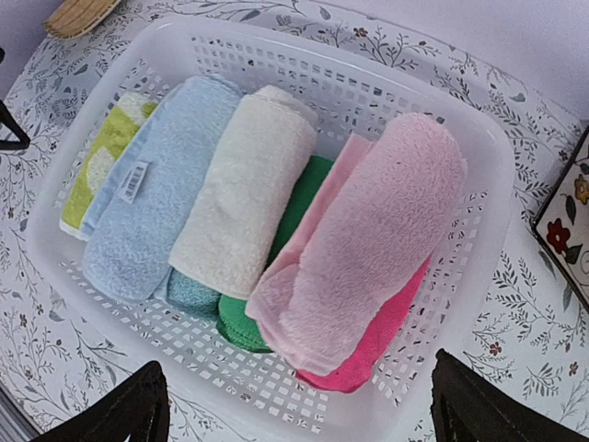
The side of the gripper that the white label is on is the left.
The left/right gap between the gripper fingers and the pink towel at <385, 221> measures 4.5cm to the right.
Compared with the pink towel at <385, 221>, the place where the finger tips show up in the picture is lower.
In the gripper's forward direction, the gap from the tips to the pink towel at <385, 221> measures 8.1cm.
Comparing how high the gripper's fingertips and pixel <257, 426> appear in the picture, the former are higher.
